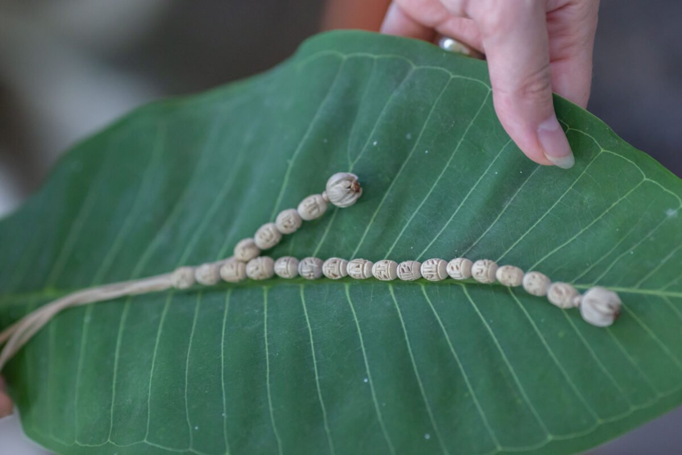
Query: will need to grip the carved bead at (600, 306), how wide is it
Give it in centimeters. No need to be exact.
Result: 1cm
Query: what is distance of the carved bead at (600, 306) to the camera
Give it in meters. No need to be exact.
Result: 0.22m
